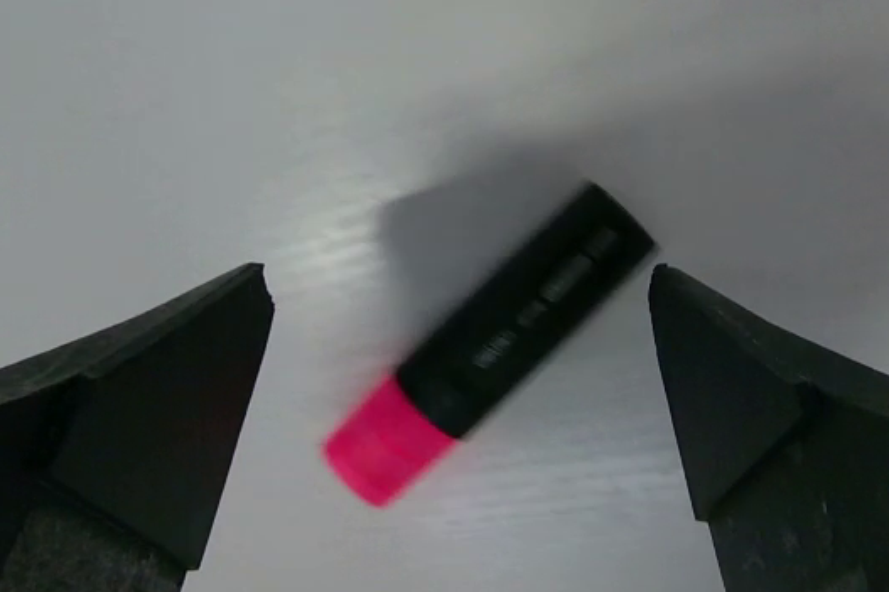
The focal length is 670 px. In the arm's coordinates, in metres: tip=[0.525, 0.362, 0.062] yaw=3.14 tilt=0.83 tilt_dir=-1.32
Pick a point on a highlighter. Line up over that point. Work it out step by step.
Highlighter: at (495, 339)
Where the gripper would land: (493, 260)
Gap right in the picture: about 0.004 m
Gap up in the picture: about -0.018 m
Picture right, in the arm's axes = (cos(yaw), sin(yaw)) = (cos(3.14), sin(3.14)) = (-1.000, 0.002)
Picture up, in the arm's axes = (-sin(yaw), cos(yaw)) = (-0.002, -1.000)
Move = gap right * picture right + gap up * picture up = 0.004 * (-1.000, 0.002) + (-0.018) * (-0.002, -1.000) = (-0.004, 0.018) m
Goal = tip + move = (0.525, 0.362) + (-0.004, 0.018) = (0.521, 0.380) m
Length of the move = sqrt((-0.004)^2 + 0.018^2) = 0.018 m
Lined up before the move (within 0.02 m)? 0.018 < 0.02, so yes
